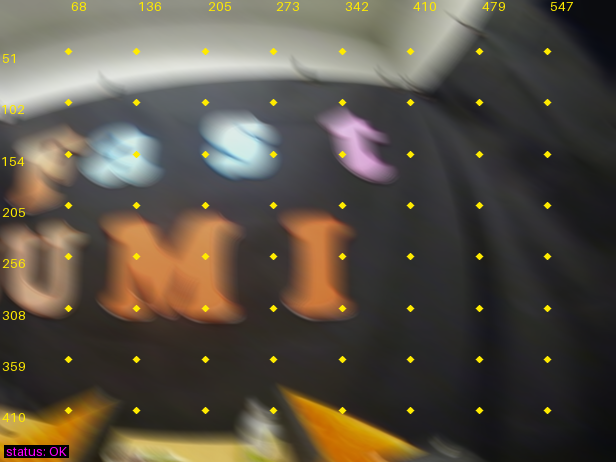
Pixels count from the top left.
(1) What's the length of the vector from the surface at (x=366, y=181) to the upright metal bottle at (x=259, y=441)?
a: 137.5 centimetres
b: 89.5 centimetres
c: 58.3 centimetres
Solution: b: 89.5 centimetres
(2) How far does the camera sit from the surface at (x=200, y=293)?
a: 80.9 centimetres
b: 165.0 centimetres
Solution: a: 80.9 centimetres
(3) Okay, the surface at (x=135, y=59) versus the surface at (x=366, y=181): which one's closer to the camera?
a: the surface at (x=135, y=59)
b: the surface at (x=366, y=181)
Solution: b: the surface at (x=366, y=181)
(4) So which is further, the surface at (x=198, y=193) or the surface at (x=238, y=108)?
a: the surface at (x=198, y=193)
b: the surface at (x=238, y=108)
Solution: b: the surface at (x=238, y=108)
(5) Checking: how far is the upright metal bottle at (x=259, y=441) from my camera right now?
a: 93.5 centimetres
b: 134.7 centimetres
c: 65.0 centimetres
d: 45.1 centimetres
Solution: d: 45.1 centimetres
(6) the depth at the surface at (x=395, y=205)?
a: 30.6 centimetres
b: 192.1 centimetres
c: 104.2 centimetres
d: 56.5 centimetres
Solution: c: 104.2 centimetres
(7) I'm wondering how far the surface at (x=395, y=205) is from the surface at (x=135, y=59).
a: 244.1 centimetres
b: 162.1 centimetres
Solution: b: 162.1 centimetres
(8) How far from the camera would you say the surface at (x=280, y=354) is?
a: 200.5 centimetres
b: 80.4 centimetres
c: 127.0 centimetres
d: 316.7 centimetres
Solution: b: 80.4 centimetres
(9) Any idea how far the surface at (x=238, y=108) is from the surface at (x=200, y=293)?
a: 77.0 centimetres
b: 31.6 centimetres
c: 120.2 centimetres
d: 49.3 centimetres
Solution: a: 77.0 centimetres
